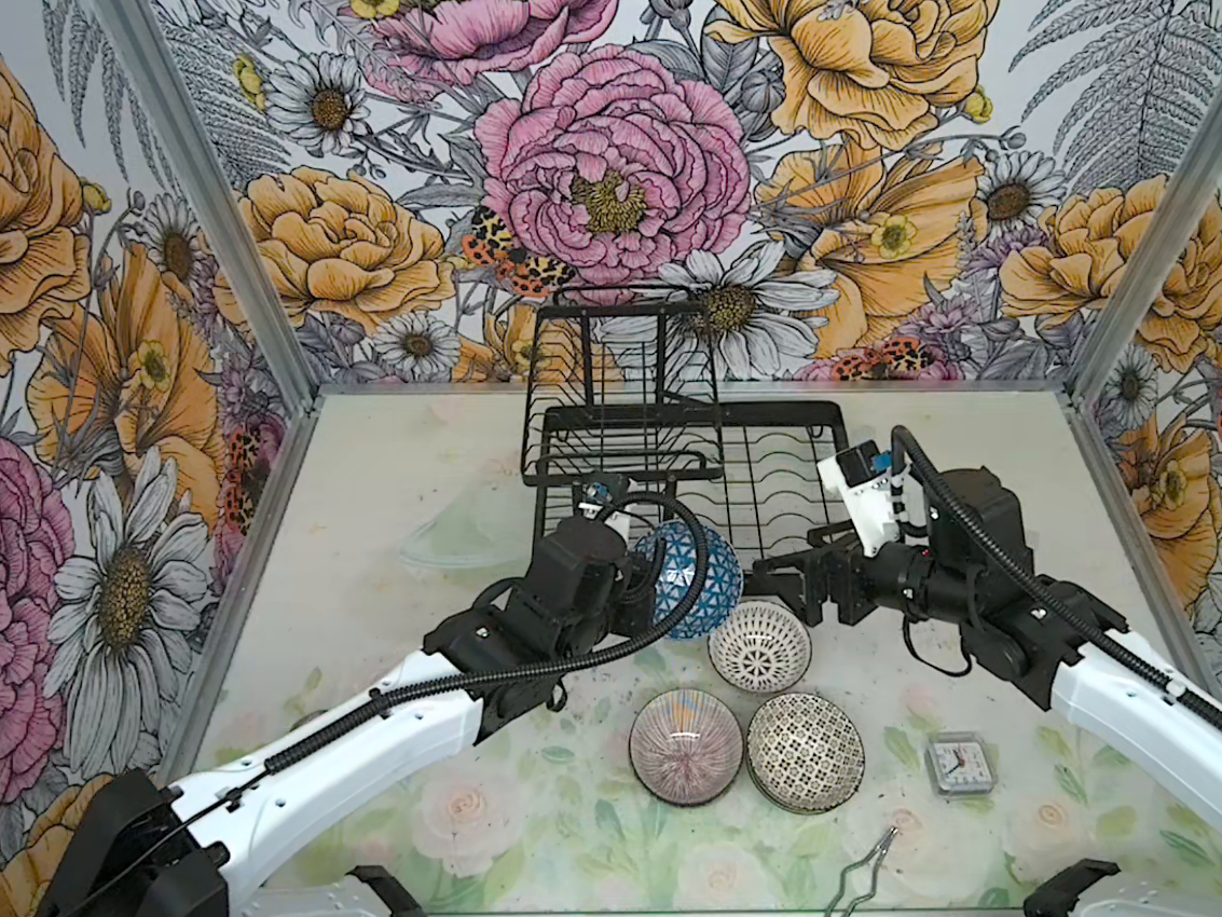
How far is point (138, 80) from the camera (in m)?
0.88
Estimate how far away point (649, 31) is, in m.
0.89
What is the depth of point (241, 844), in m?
0.43
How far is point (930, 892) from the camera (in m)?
0.80
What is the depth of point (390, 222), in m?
1.06
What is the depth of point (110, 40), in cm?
84.2
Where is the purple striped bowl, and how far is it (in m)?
(686, 747), 0.867 m
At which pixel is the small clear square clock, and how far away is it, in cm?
(960, 765), 85.8 cm
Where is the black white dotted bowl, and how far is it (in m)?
(806, 754), 0.858 m
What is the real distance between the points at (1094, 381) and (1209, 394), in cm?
24.7
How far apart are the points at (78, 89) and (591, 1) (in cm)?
51.2
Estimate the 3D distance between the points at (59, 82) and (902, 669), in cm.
105.0
